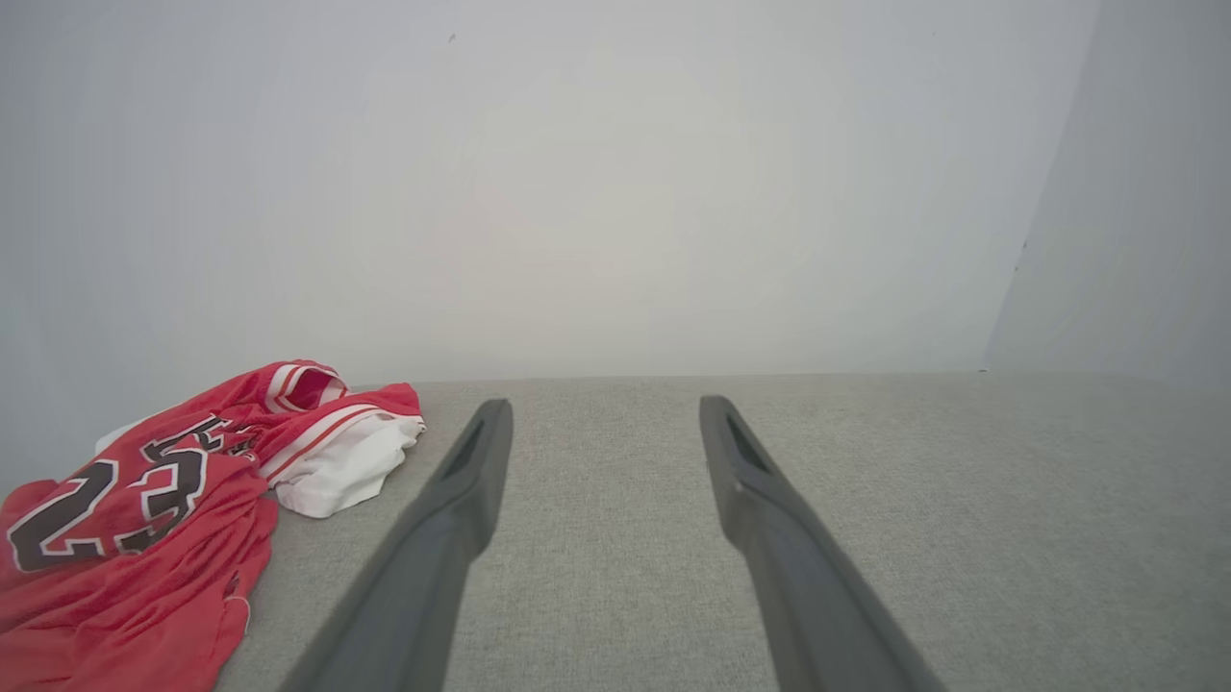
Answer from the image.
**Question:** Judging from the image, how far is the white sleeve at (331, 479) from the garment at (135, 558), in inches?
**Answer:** Approx. 4.1 inches

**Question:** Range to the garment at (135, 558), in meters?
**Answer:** Approx. 0.231 meters

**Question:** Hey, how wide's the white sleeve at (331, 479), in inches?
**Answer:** Approx. 2.0 inches

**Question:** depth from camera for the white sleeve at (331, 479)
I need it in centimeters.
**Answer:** Approx. 31.3 centimeters

